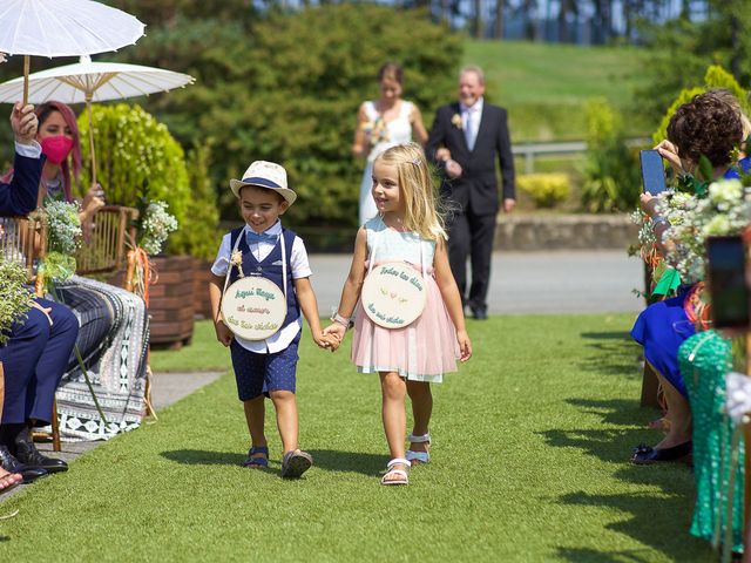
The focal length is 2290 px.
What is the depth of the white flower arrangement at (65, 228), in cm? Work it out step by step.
Edges: (61, 200), (68, 255)
Physical span ≈ 27.3 cm
Apparent span = √((68 - 61)² + (255 - 200)²) = 55 px
Distance from the camera = focal length × physical span / apparent span = 2290 × 27.3 / 55 = 1136.7 cm
